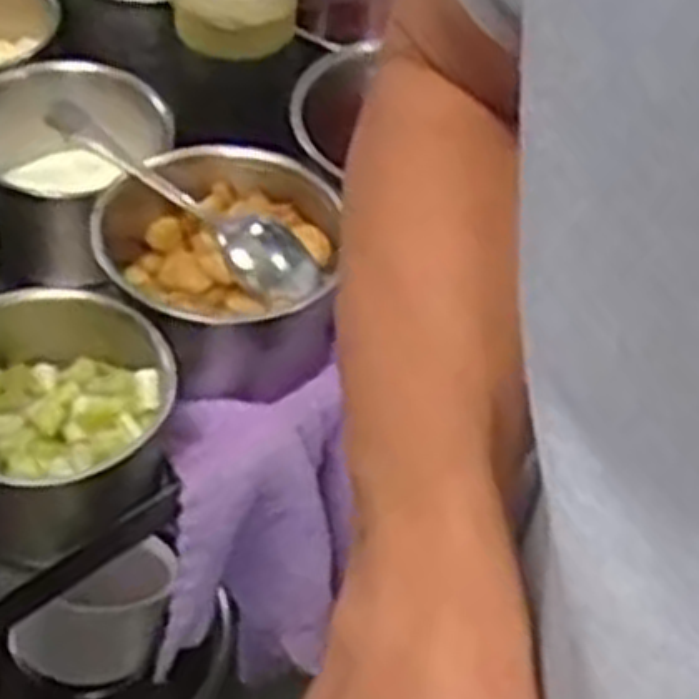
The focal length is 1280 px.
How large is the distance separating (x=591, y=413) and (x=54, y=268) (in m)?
0.530

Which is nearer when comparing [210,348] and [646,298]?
[646,298]

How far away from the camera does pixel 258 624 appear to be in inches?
30.13

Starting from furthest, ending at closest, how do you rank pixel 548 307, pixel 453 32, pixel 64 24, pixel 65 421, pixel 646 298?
1. pixel 64 24
2. pixel 65 421
3. pixel 453 32
4. pixel 548 307
5. pixel 646 298

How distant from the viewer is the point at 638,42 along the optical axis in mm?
249

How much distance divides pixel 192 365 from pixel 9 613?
155 millimetres

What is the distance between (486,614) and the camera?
346 millimetres

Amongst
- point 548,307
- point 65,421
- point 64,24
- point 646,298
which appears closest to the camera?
point 646,298

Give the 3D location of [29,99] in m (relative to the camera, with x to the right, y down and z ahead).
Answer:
(-0.195, -0.153, 0.779)

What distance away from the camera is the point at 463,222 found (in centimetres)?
40.6

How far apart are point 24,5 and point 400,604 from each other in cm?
67.1

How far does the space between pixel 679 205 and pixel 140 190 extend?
51.6 centimetres

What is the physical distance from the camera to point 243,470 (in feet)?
2.152

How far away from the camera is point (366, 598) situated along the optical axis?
1.146 ft

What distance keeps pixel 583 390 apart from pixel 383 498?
0.109 m

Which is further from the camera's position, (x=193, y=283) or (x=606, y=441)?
(x=193, y=283)

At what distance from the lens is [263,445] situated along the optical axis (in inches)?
26.02

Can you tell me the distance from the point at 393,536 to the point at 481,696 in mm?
50

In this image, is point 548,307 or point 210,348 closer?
point 548,307

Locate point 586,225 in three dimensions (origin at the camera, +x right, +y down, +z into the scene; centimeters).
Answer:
(4.8, -2.5, 26.4)

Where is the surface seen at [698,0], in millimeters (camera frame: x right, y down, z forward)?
(62, -62, 231)

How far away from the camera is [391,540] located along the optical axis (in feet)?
1.174

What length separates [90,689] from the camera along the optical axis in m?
1.001
